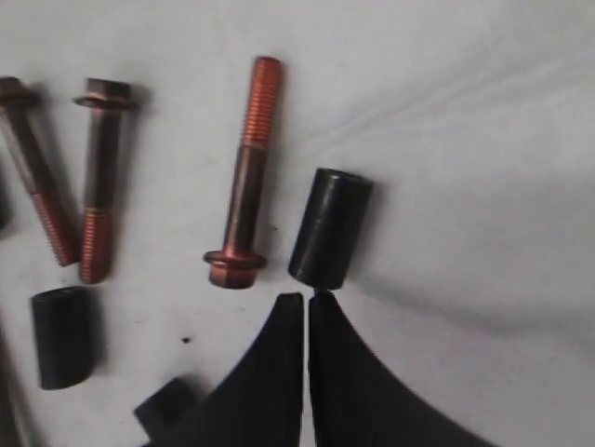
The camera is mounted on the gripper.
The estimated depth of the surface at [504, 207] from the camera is 13.4 cm.
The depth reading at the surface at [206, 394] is 16.3 cm.
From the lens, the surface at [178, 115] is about 16.5 cm away.
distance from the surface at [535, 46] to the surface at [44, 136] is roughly 17.7 cm
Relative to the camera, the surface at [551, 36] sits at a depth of 13.1 cm.
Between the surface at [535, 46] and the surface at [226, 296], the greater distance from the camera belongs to the surface at [226, 296].
